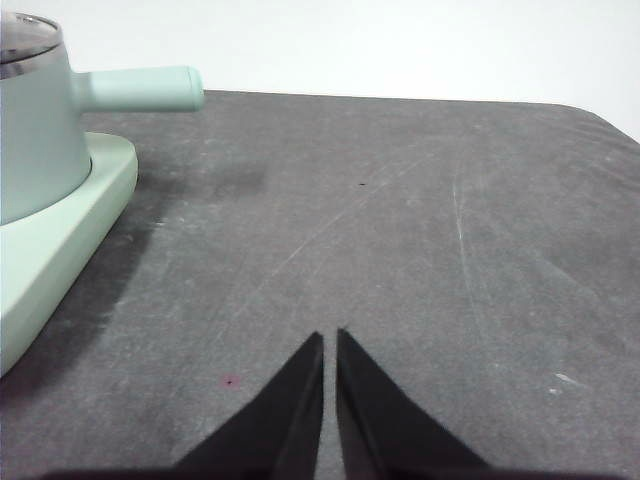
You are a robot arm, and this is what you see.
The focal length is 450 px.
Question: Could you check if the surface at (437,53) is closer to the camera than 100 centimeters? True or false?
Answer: True

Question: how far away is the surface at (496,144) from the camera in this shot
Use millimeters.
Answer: 568 millimeters

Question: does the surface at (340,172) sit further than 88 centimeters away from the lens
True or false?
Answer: False

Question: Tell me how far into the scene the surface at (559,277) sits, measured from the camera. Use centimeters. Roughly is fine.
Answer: 35 centimeters

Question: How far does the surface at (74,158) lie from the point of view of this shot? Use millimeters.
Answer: 300 millimeters

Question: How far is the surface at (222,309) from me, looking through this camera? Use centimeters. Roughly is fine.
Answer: 30 centimeters

